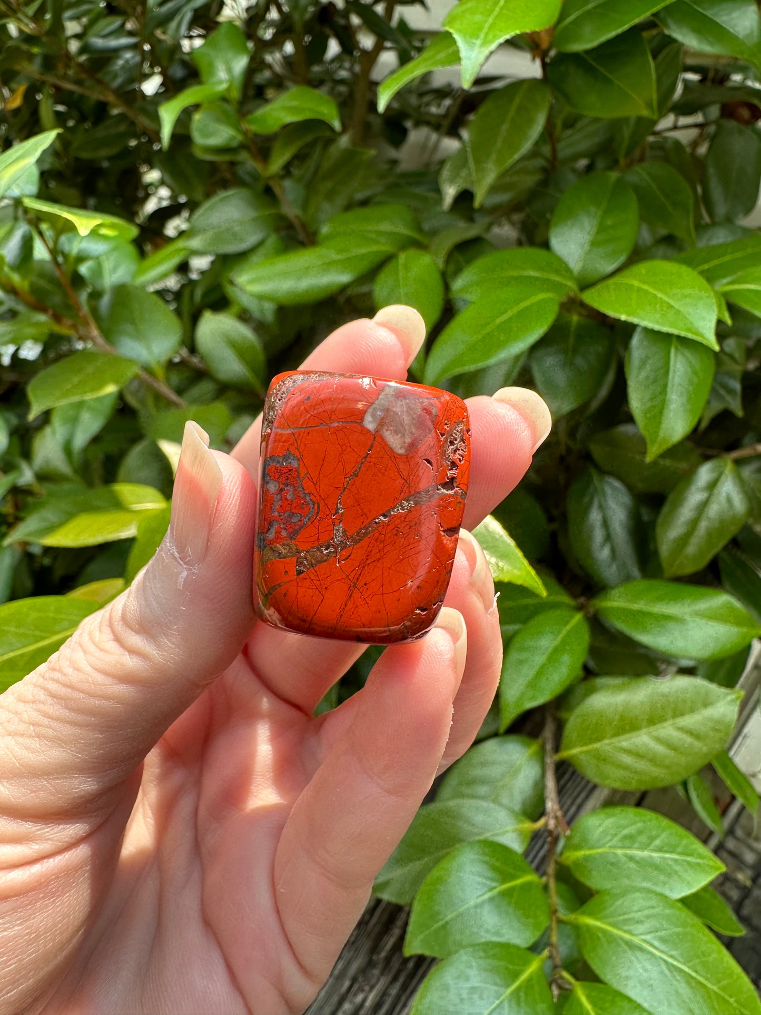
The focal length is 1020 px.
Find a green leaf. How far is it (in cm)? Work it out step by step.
Pixel: (650, 731)
Edge pixels: (558, 755), (737, 710)
Span in the image = √((737 − 558)² + (755 − 710)²) = 185 px
Real span ≈ 6.7 cm
Depth = focal length × real span / span in the image = 1020 × 6.7 / 185 = 36.9 cm
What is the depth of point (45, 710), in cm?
29.2
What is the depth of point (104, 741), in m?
0.296
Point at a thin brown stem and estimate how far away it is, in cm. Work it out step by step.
Pixel: (552, 845)
Edge pixels: (548, 707), (556, 999)
Span in the image = √((556 − 548)² + (999 − 707)²) = 292 px
Real span ≈ 11.4 cm
Depth = focal length × real span / span in the image = 1020 × 11.4 / 292 = 39.8 cm
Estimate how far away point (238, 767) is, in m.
0.373
